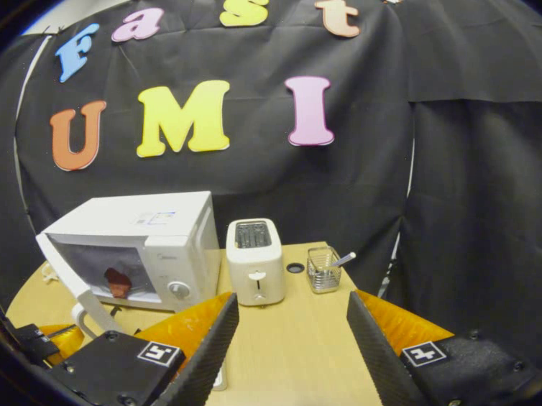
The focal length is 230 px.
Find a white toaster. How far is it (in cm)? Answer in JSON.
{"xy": [255, 262], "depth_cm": 45.4}
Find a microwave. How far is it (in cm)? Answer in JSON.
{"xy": [147, 230], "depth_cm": 37.3}
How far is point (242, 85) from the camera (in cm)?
73.0
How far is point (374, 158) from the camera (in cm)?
84.6
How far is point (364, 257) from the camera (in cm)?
99.0
